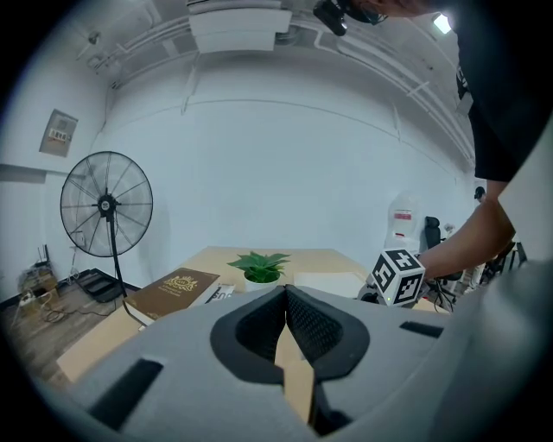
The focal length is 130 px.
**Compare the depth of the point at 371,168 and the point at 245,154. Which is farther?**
the point at 371,168

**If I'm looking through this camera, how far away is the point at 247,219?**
1018 millimetres

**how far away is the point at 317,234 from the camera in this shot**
1096 millimetres

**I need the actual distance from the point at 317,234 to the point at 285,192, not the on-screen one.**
445 millimetres

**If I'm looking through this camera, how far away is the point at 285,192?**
1040 millimetres

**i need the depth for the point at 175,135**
884 millimetres

